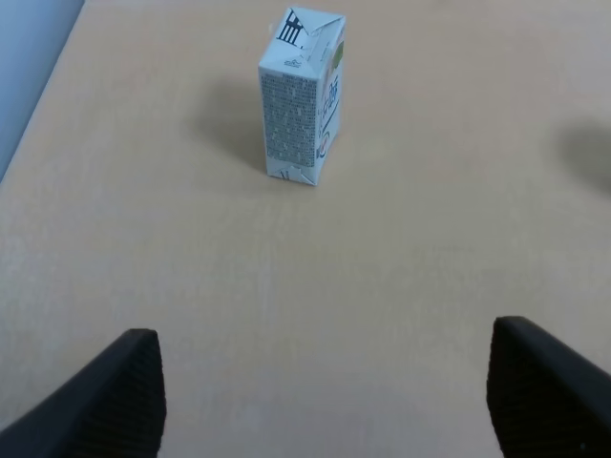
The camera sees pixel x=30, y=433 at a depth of 3 in.
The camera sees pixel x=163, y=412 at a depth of 5 in.
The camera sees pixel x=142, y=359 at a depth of 4 in.
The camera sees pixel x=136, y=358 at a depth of 4 in.
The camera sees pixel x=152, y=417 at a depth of 4 in.
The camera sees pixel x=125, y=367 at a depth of 4 in.
